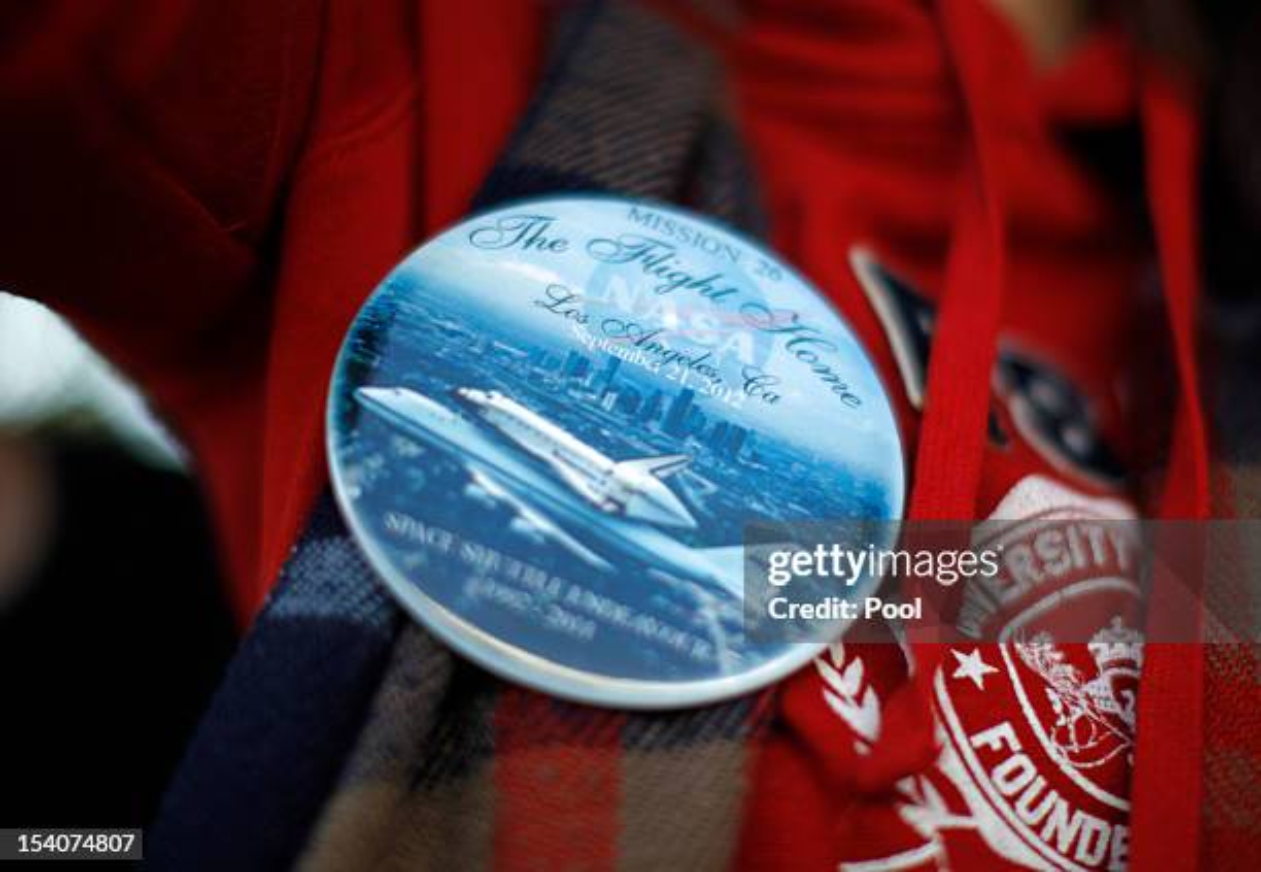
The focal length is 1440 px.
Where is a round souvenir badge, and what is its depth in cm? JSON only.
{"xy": [600, 444], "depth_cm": 18.7}
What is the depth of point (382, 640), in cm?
17.8
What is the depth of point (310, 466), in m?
0.19
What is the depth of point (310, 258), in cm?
20.1
